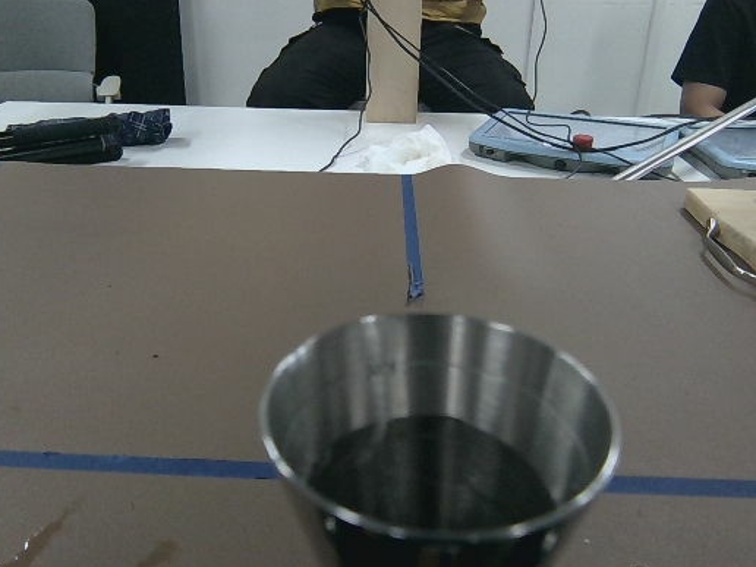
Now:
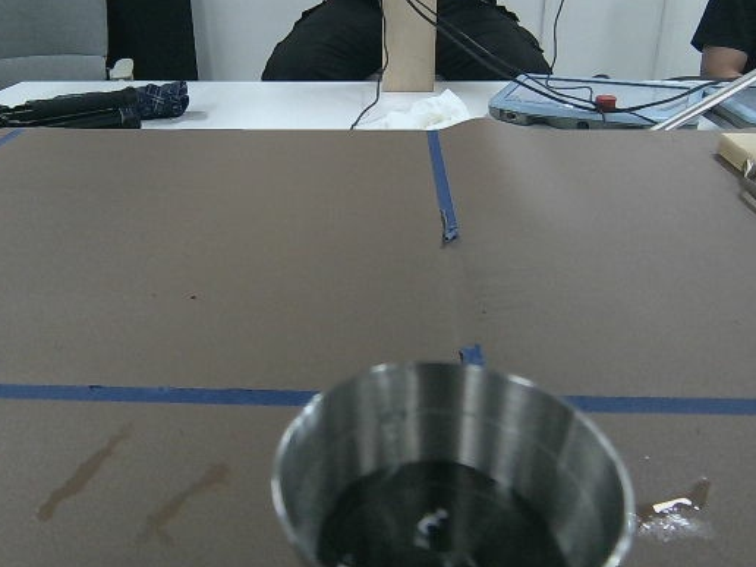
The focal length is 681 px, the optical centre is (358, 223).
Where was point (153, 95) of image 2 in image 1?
[135, 122]
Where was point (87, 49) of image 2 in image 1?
[74, 65]
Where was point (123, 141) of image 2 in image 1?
[100, 180]
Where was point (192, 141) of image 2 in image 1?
[168, 182]
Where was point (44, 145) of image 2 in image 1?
[20, 181]
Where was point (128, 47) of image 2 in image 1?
[116, 63]
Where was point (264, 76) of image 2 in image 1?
[249, 102]
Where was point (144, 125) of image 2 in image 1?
[125, 152]
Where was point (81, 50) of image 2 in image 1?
[68, 66]
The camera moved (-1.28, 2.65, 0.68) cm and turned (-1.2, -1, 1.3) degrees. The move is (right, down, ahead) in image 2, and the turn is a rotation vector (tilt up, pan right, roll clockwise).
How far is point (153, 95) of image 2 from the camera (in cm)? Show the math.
Same point in image 1: (135, 122)
Lens distortion: small
Corrected for the turn = (135, 122) rotated by (1.2, 1, -1.3) degrees = (145, 113)
Parallax in y = 113 − 95 = 18 px
Pixels from centre = 113 − 223 = -110 px
Depth = (focal length × move down − pixels from centre × move ahead) / parallax = (681 × 2.65 − (-110) × 0.68) / 18 = (1804.65 − (-74.8)) / 18 = 1879.45 / 18 = 104.4 cm
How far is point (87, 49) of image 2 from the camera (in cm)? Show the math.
Same point in image 1: (74, 65)
Lens distortion: small
Corrected for the turn = (74, 65) rotated by (1.2, 1, -1.3) degrees = (83, 57)
Parallax in y = 57 − 49 = 8 px, too small to triangulate
Depth ≈ 224.1 cm
